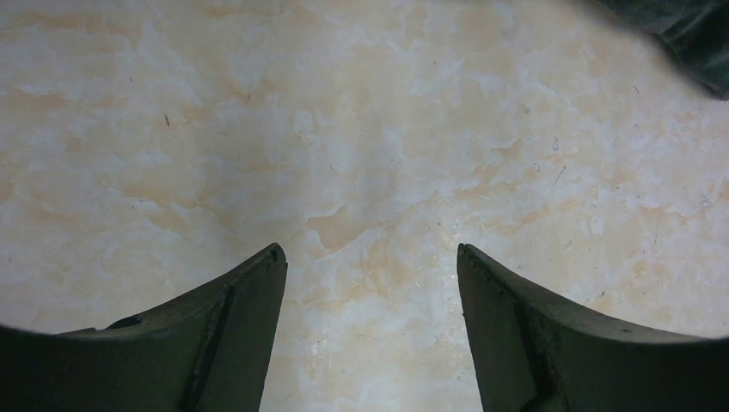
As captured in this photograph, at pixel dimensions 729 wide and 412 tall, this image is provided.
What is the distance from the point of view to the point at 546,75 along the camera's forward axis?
0.296 meters

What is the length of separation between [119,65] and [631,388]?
0.983 ft

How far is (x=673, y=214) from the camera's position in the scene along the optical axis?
32.0 centimetres

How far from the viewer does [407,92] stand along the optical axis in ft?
0.904

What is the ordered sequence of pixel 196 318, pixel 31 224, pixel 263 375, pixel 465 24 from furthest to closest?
pixel 465 24, pixel 31 224, pixel 263 375, pixel 196 318

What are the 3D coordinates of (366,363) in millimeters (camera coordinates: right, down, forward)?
(-3, 116, 273)

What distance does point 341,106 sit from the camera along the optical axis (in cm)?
26.7

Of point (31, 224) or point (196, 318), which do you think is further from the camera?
point (31, 224)

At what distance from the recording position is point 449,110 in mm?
281

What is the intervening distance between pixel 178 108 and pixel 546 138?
0.275 meters

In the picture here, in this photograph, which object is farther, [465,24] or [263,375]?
[465,24]

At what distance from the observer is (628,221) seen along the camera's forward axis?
0.311m

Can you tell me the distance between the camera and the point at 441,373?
283mm

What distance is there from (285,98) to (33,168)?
16.4 centimetres

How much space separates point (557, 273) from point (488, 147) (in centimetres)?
11.8

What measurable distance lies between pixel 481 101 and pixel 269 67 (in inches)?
6.29

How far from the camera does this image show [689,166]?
32.2 cm

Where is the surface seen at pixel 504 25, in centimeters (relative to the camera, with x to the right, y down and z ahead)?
(10.5, -14.2, 28.9)

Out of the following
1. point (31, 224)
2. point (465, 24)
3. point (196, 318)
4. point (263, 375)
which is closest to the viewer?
point (196, 318)

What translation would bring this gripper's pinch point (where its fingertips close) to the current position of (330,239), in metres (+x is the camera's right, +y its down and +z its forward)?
(-0.029, 0.005, 0.117)

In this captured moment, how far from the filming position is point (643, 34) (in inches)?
12.26

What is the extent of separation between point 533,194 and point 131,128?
0.968 ft

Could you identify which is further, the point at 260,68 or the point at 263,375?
the point at 260,68

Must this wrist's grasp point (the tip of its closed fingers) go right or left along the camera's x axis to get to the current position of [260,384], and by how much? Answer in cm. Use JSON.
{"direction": "left", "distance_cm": 3.4}

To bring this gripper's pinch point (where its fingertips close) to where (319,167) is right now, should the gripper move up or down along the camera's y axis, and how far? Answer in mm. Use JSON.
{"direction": "up", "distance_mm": 46}

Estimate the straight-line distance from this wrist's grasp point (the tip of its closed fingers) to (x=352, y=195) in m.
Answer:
0.124

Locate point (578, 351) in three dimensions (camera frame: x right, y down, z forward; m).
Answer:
(0.036, 0.025, 0.063)
